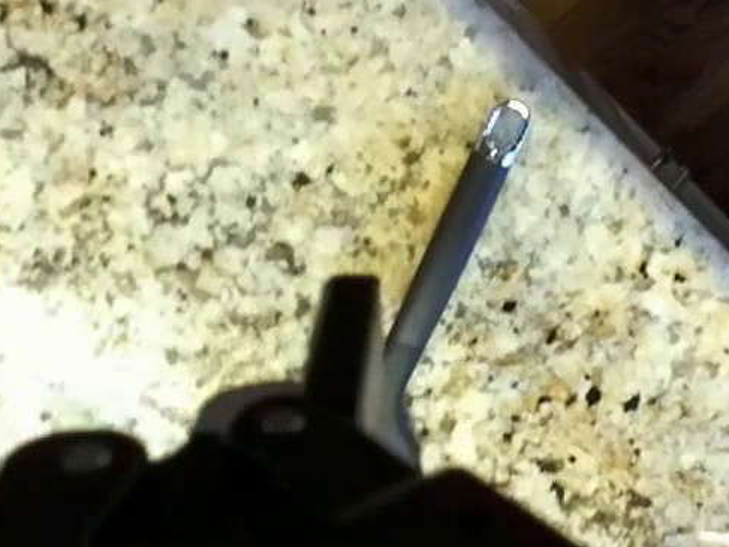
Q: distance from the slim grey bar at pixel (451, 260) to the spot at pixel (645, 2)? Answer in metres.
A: 0.987 meters
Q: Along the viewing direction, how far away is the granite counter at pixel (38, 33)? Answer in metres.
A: 0.545 meters
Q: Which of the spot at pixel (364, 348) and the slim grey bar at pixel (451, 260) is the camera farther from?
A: The slim grey bar at pixel (451, 260)
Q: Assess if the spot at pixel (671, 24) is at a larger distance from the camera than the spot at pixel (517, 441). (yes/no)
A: Yes
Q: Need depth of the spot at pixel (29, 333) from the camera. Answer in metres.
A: 0.601 meters
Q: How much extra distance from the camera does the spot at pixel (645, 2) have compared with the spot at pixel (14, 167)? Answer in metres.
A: 0.847 meters
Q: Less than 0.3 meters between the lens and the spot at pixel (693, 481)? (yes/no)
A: No
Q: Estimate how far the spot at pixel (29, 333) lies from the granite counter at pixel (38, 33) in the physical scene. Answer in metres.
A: 0.158 meters
